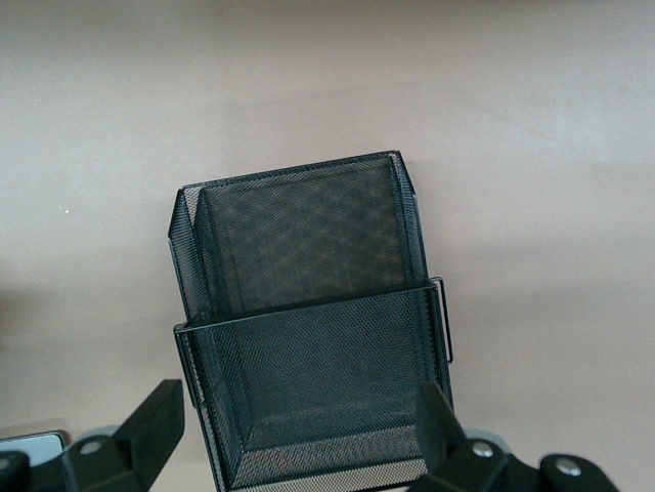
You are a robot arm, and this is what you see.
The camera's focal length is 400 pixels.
**What's the camera depth reading for the point at (138, 79)? Roughly is fine.**
0.48 m.

**is the point at (74, 332) further away than 1.2 m from cam**
No.

**The point at (584, 446) — depth? Roughly is fine.**
0.55 m.

**Find the distance between the point at (256, 132) and the camera. Roughly is fine.**
0.49 m.

